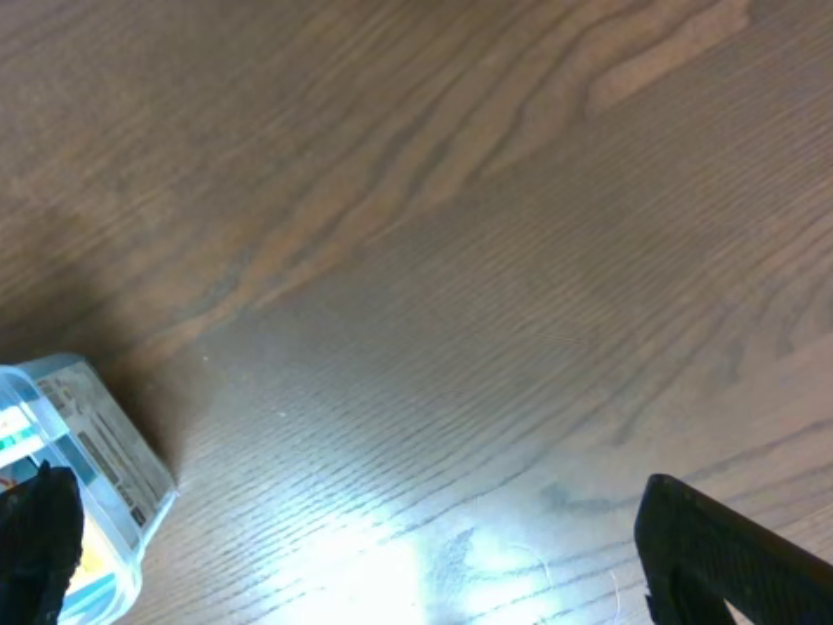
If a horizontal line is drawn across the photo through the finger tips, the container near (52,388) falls above it.
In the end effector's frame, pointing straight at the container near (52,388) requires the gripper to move down.
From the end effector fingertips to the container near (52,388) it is 24.0cm.
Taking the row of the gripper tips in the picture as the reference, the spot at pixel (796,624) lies below it.
